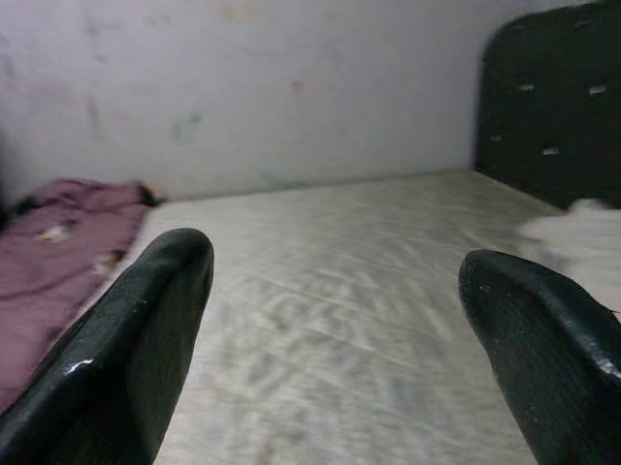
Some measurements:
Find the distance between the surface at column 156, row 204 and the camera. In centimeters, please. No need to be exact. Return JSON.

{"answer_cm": 143}

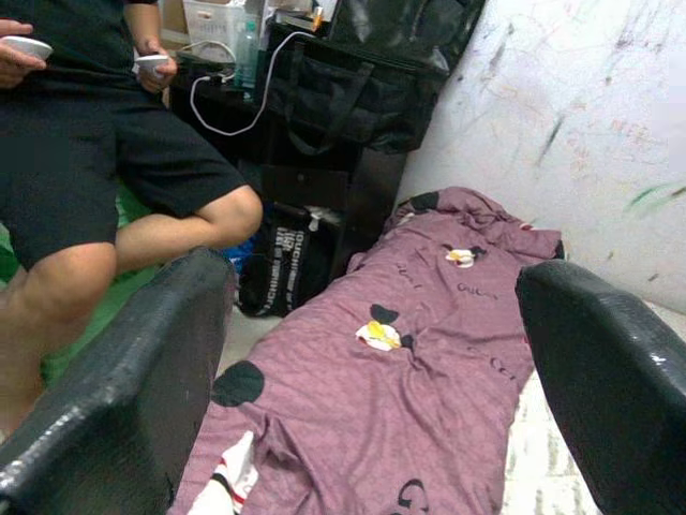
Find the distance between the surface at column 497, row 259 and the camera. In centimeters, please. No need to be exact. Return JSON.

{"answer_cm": 113}

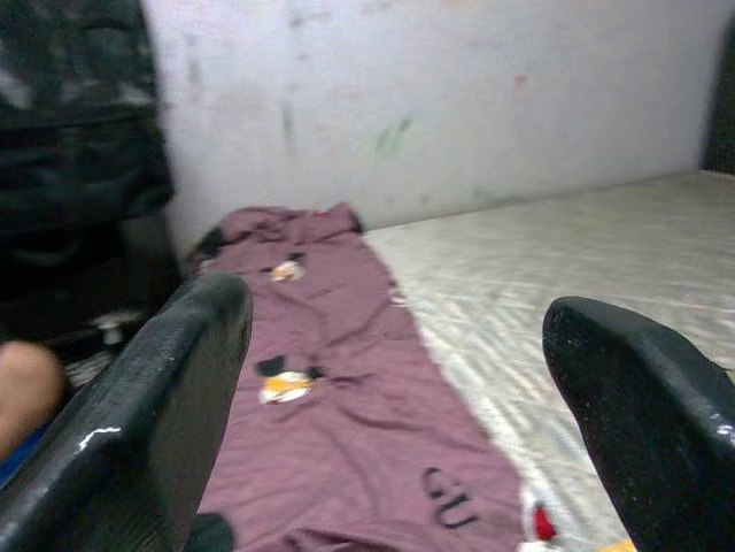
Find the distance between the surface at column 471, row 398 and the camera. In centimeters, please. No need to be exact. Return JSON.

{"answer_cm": 69}

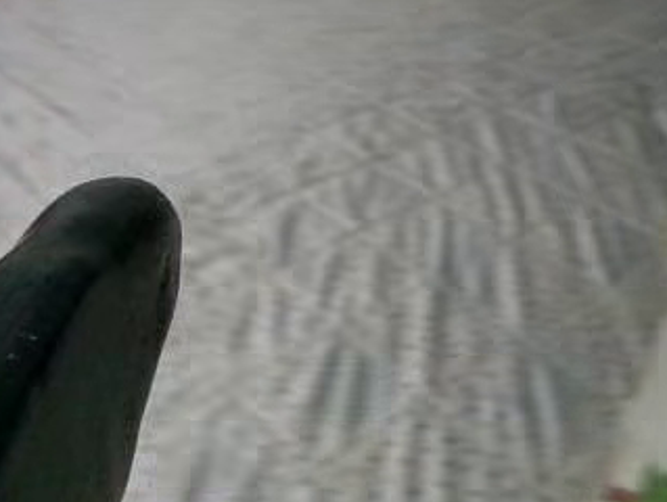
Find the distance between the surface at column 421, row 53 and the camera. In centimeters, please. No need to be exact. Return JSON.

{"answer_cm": 106}

